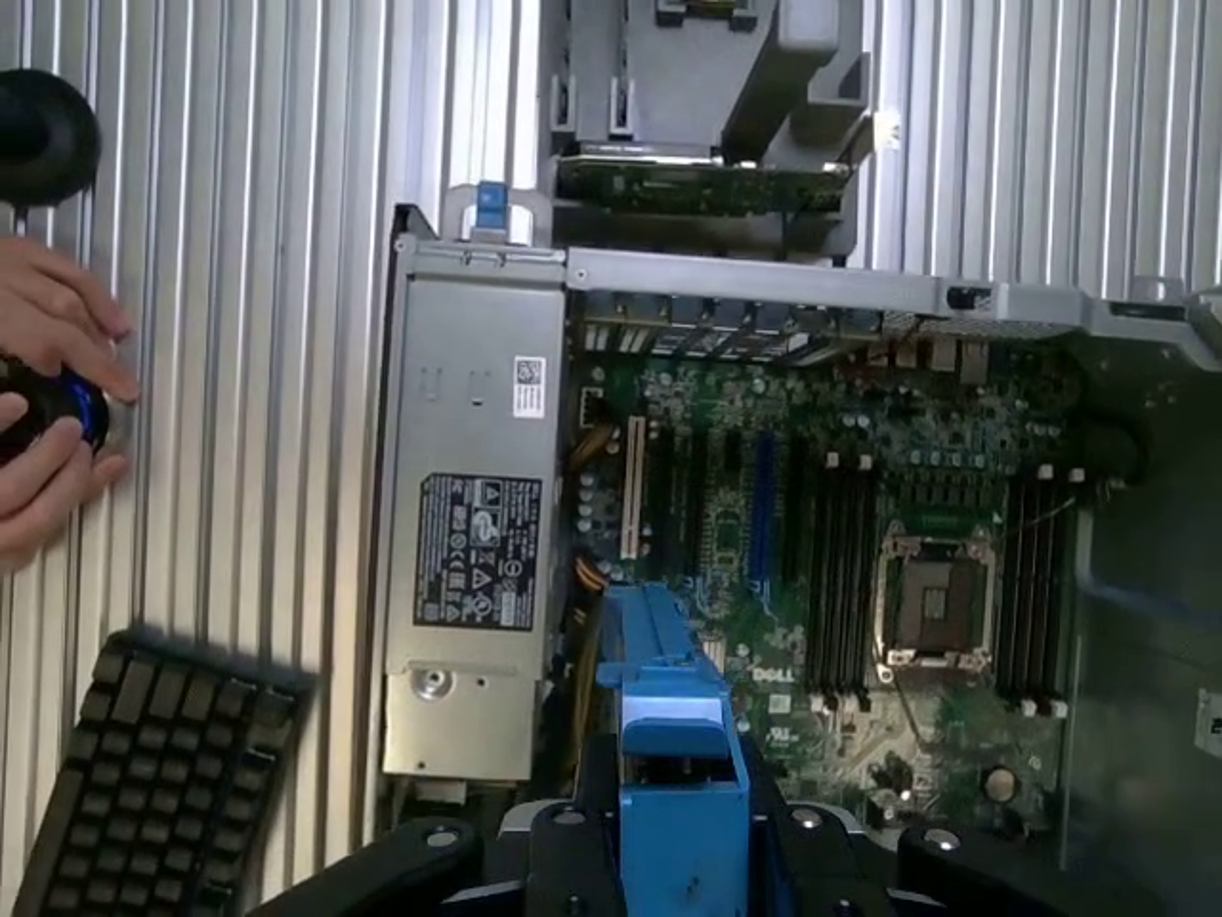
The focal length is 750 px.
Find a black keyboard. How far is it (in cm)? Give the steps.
Position in the image: (161, 774)
Edges: (63, 762), (260, 828)
Span in the image = √((260 - 63)² + (828 - 762)²) = 208 px
Actual span ≈ 12.3 cm
Distance = focal length · actual span / span in the image = 750 · 12.3 / 208 = 44.4 cm
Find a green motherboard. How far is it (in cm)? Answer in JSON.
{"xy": [821, 497], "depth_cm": 47.1}
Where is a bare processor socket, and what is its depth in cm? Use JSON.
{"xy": [934, 602], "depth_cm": 47.6}
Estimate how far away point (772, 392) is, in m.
0.471
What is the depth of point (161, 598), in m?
0.472
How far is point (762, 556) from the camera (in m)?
0.467
